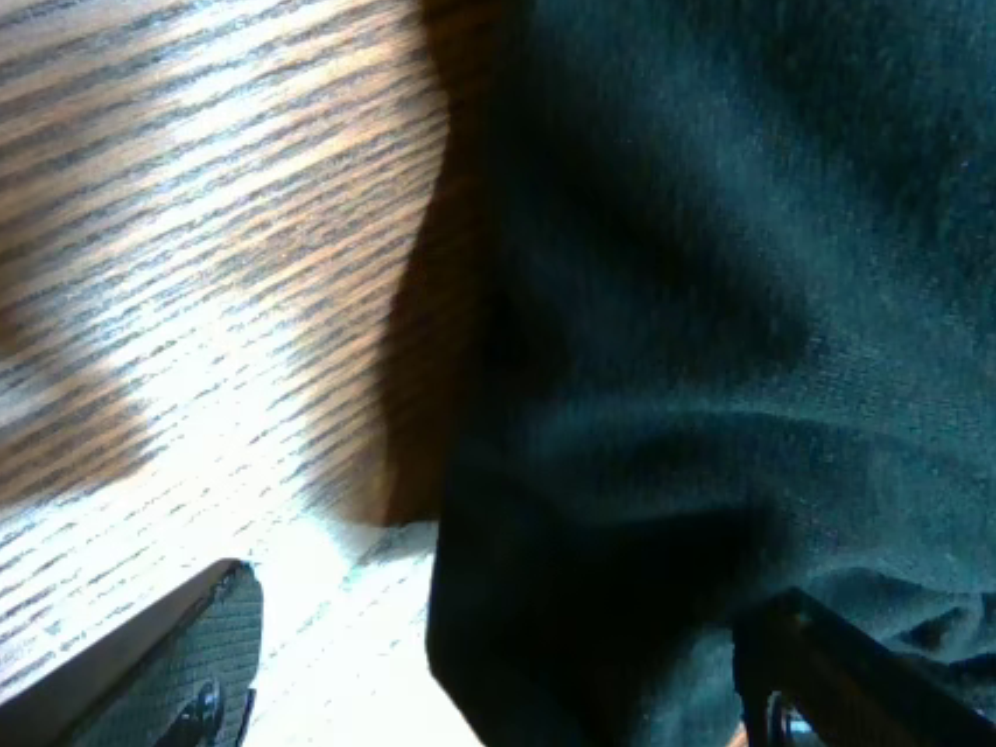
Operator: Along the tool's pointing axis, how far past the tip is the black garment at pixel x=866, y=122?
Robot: Approx. 3.7cm.
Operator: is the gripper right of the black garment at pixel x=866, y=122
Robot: No
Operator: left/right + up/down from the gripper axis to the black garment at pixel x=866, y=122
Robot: Right: 5.1cm / up: 5.2cm.
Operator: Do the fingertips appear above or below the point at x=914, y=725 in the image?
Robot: Above.
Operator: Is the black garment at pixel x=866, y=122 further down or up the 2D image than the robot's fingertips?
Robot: Up.
